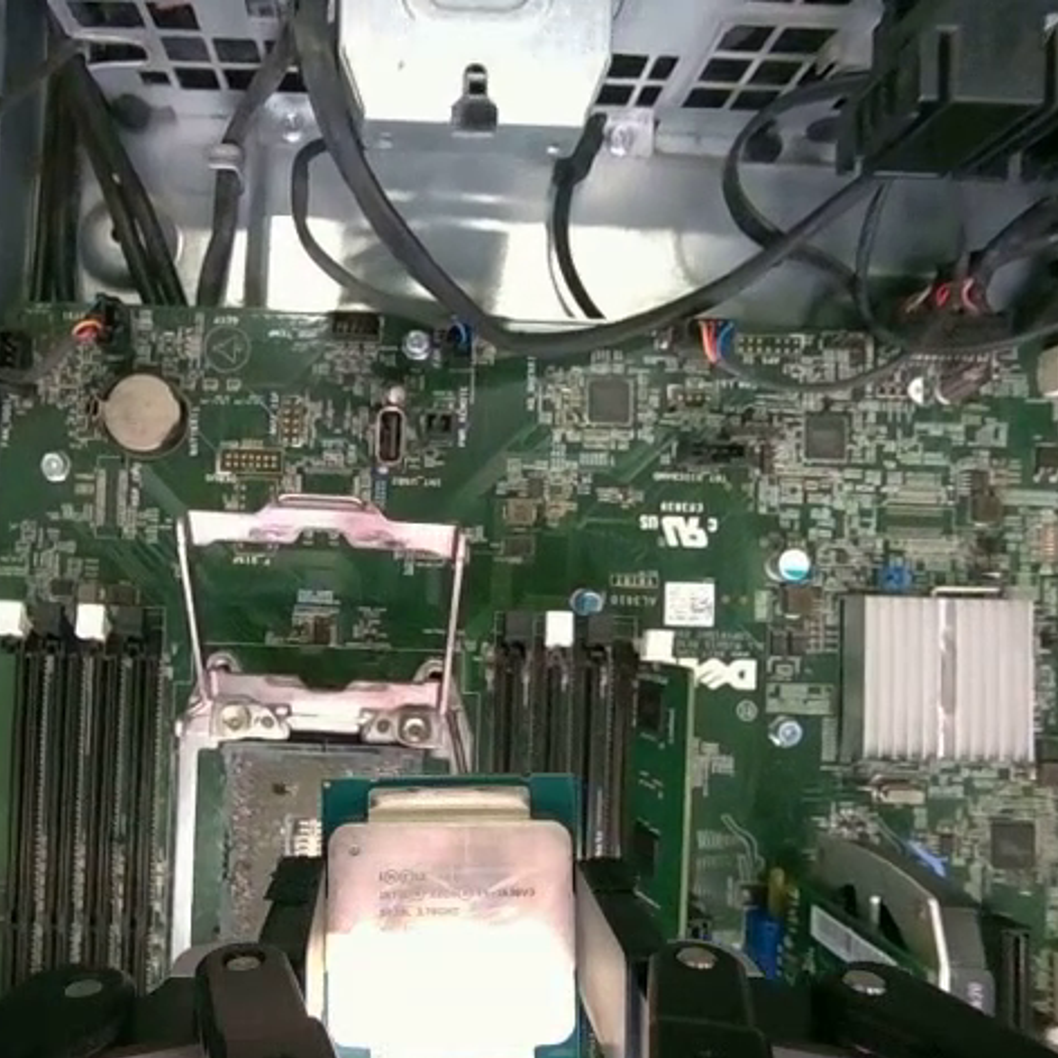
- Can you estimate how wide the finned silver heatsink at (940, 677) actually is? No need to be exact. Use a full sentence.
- From the image, the width of the finned silver heatsink at (940, 677) is estimated at 46 mm.
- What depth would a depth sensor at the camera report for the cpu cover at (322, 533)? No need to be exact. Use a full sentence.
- From where the picture was taken, the cpu cover at (322, 533) is about 235 mm away.
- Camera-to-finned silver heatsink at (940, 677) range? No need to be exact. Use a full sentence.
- Relative to the camera, the finned silver heatsink at (940, 677) sits at a depth of 221 mm.
